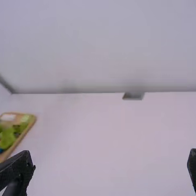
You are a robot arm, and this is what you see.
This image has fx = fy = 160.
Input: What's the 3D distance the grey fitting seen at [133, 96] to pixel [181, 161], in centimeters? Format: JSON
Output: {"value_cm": 23.4}
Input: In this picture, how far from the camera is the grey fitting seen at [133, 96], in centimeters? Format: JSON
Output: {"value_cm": 47.9}
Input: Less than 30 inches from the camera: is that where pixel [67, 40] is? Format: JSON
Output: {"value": true}
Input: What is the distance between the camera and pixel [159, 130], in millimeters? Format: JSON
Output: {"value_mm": 355}
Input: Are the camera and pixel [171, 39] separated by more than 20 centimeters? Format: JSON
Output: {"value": true}
